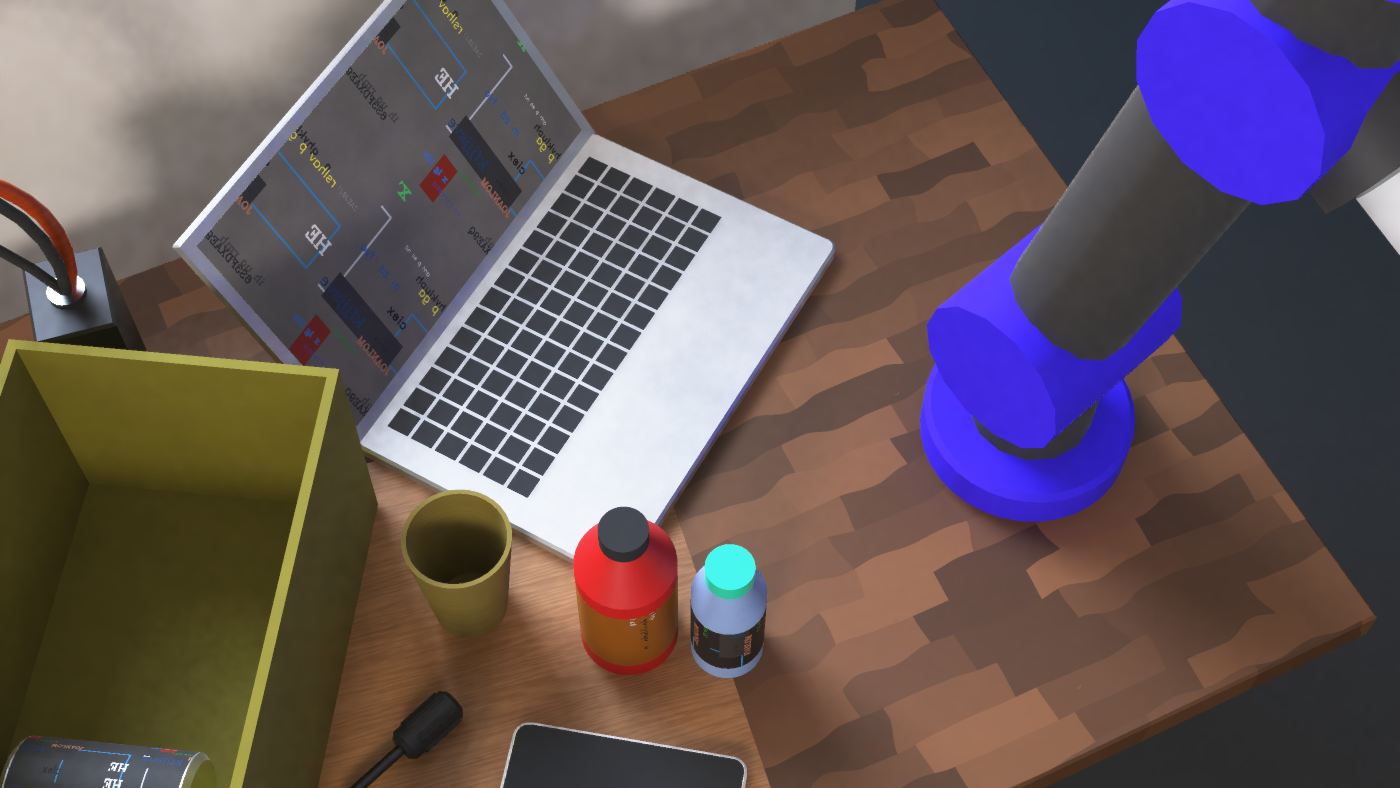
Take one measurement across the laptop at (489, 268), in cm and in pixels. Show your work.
True size ≈ 35.3 cm
Opposite edges: (283, 117), (717, 436)
Size in pixels = √((717 − 283)² + (436 − 117)²) = 539 px
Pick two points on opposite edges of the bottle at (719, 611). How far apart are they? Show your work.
True size ≈ 4.4 cm
Opposite edges: (691, 611), (765, 611)
Size in pixels = 765 − 691 = 74 px
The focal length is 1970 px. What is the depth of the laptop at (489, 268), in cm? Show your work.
Distance from the camera = focal length × true size / size in pixels = 1970 × 35.3 / 539 = 129.0 cm
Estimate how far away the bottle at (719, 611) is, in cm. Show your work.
Distance from the camera = focal length × true size / size in pixels = 1970 × 4.4 / 74 = 117.1 cm
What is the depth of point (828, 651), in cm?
125.8
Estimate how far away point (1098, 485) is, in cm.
128.6
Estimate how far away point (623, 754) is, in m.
1.21
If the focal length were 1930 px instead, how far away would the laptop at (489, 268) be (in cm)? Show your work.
Distance from the camera = focal length × true size / size in pixels = 1930 × 35.3 / 539 = 126.4 cm
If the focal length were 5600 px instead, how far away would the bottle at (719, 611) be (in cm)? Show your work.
Distance from the camera = focal length × true size / size in pixels = 5600 × 4.4 / 74 = 333.0 cm
